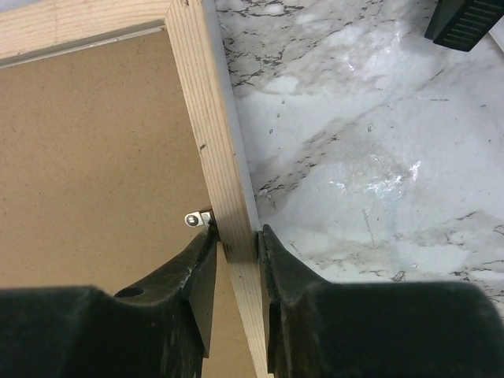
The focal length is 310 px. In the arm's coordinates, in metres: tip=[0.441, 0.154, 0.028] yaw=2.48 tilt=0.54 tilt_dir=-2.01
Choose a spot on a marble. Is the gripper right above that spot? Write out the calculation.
Marble: at (372, 125)
Going straight down, the gripper lands at: (242, 231)
Gap right in the image: about 0.057 m
Gap up in the image: about 0.049 m
Image right, in the arm's axes = (cos(yaw), sin(yaw)) = (cos(2.48), sin(2.48)) = (-0.789, 0.614)
Image up, in the arm's axes = (-sin(yaw), cos(yaw)) = (-0.614, -0.789)
Move = gap right * image right + gap up * image up = 0.057 * (-0.789, 0.614) + 0.049 * (-0.614, -0.789) = (-0.075, -0.004) m
Goal = tip + move = (0.441, 0.154) + (-0.075, -0.004) = (0.366, 0.150) m
Distance to move = sqrt((-0.075)^2 + (-0.004)^2) = 0.075 m
Lined up (within 0.02 m)? 0.075 >= 0.02, so no
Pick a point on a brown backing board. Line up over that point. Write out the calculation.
Brown backing board: at (102, 180)
Going straight down, the gripper lands at: (242, 231)
Gap right in the image: about -0.069 m
Gap up in the image: about 0.025 m
Image right, in the arm's axes = (cos(yaw), sin(yaw)) = (cos(2.48), sin(2.48)) = (-0.789, 0.614)
Image up, in the arm's axes = (-sin(yaw), cos(yaw)) = (-0.614, -0.789)
Move = gap right * image right + gap up * image up = -0.069 * (-0.789, 0.614) + 0.025 * (-0.614, -0.789) = (0.039, -0.062) m
Goal = tip + move = (0.441, 0.154) + (0.039, -0.062) = (0.480, 0.092) m
Distance to move = sqrt(0.039^2 + (-0.062)^2) = 0.073 m
Lined up already (within 0.02 m)? 0.073 >= 0.02, so no
